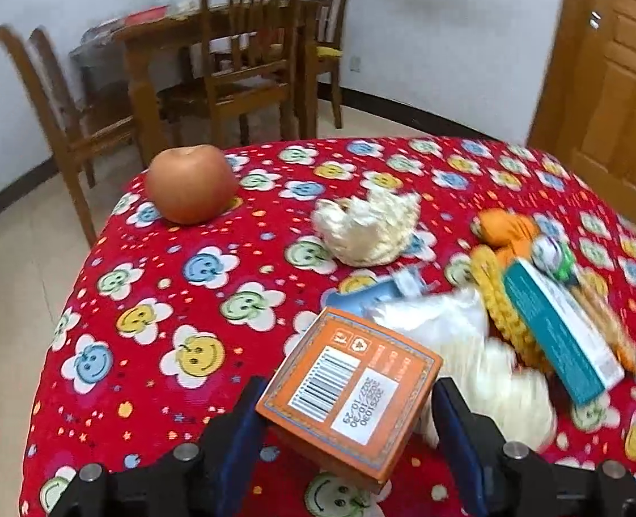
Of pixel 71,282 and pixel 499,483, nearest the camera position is pixel 499,483.
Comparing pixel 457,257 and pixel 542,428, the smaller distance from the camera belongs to pixel 542,428.
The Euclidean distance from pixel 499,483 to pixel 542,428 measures 80 mm.
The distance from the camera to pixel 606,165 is 1293 mm.
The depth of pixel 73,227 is 1311 mm.
